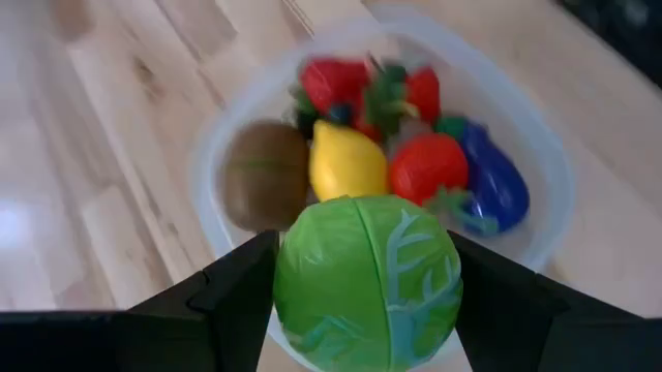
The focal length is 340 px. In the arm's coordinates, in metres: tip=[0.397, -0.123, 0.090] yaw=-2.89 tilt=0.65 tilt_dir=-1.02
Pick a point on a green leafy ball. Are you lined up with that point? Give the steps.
Green leafy ball: at (367, 279)
Going straight down, the gripper lands at: (364, 247)
Gap right in the picture ≈ 0.005 m
Gap up in the picture ≈ -0.009 m
Picture right, in the arm's axes = (cos(yaw), sin(yaw)) = (cos(-2.89), sin(-2.89)) = (-0.969, -0.249)
Picture up, in the arm's axes = (-sin(yaw), cos(yaw)) = (0.249, -0.969)
Move = gap right * picture right + gap up * picture up = 0.005 * (-0.969, -0.249) + (-0.009) * (0.249, -0.969) = (-0.007, 0.007) m
Target = tip + move = (0.397, -0.123) + (-0.007, 0.007) = (0.390, -0.116) m
Length of the move = sqrt((-0.007)^2 + 0.007^2) = 0.010 m
Lined up (within 0.02 m)? 0.010 < 0.02, so yes
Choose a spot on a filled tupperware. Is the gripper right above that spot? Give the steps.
Filled tupperware: at (538, 155)
Going straight down, the gripper lands at: (364, 247)
Gap right in the picture ≈ 0.088 m
Gap up in the picture ≈ 0.058 m
Picture right, in the arm's axes = (cos(yaw), sin(yaw)) = (cos(-2.89), sin(-2.89)) = (-0.969, -0.249)
Picture up, in the arm's axes = (-sin(yaw), cos(yaw)) = (0.249, -0.969)
Move = gap right * picture right + gap up * picture up = 0.088 * (-0.969, -0.249) + 0.058 * (0.249, -0.969) = (-0.071, -0.078) m
Target = tip + move = (0.397, -0.123) + (-0.071, -0.078) = (0.326, -0.201) m
Length of the move = sqrt((-0.071)^2 + (-0.078)^2) = 0.105 m
Lined up (within 0.02 m)? 0.105 >= 0.02, so no
